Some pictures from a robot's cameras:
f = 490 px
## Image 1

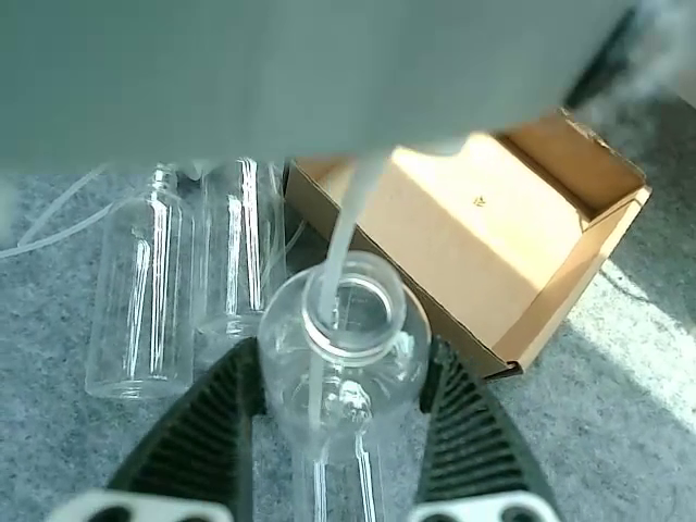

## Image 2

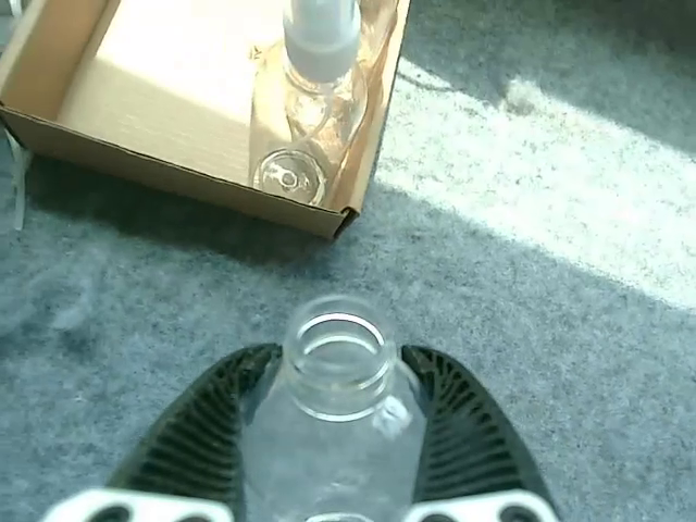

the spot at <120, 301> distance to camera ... 22 cm
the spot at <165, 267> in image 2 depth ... 23 cm
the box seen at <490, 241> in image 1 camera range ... 30 cm
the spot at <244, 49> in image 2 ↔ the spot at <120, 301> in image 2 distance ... 15 cm
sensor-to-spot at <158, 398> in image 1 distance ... 23 cm
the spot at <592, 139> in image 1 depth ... 30 cm
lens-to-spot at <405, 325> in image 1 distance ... 12 cm
